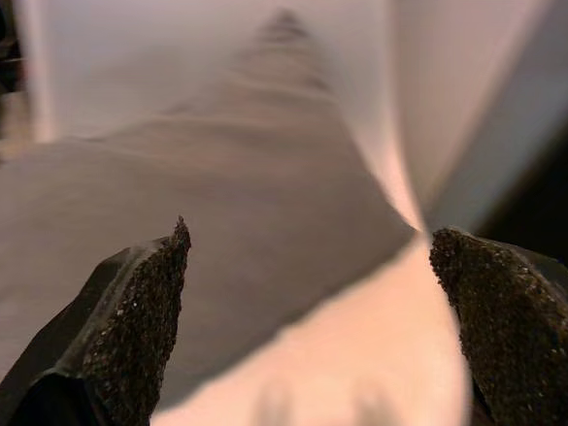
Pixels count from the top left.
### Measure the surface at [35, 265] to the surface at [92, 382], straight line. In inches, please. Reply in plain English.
In the real scene, the surface at [35, 265] and the surface at [92, 382] are separated by 10.9 inches, point to point.

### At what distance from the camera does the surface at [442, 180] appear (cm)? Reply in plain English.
Measured from the camera, the surface at [442, 180] is 49.4 centimeters away.

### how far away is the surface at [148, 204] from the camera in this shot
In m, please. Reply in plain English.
The surface at [148, 204] appears at a camera distance of 0.309 meters.

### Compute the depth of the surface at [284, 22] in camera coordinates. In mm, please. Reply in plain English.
The depth of the surface at [284, 22] is 398 millimeters.

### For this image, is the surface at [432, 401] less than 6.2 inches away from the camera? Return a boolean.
False

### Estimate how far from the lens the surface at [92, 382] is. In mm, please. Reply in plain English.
The surface at [92, 382] sits 60 millimeters from the camera.

